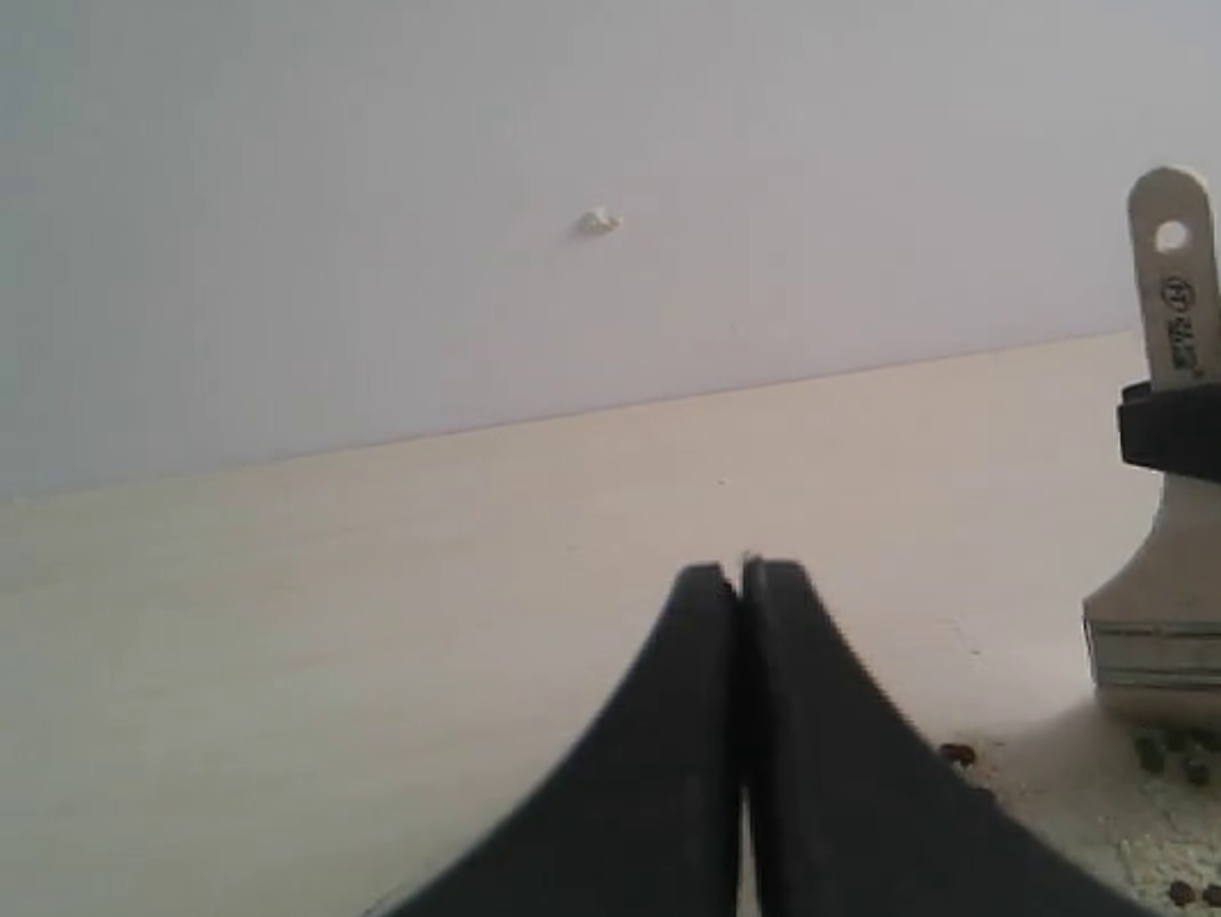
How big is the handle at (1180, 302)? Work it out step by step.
True size: about 7.0 cm
Edge pixels: (1164, 167), (1190, 385)
Size in pixels = sqrt((1190 - 1164)^2 + (385 - 167)^2) = 220 px
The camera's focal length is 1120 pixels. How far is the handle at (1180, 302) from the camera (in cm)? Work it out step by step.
Distance = focal length * true size / size in pixels = 1120 * 7.0 / 220 = 35.6 cm
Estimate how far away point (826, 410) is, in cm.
72.1
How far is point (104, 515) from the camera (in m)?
0.625
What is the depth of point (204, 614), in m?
0.533
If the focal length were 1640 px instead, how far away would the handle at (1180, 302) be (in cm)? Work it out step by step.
Distance = focal length * true size / size in pixels = 1640 * 7.0 / 220 = 52.2 cm
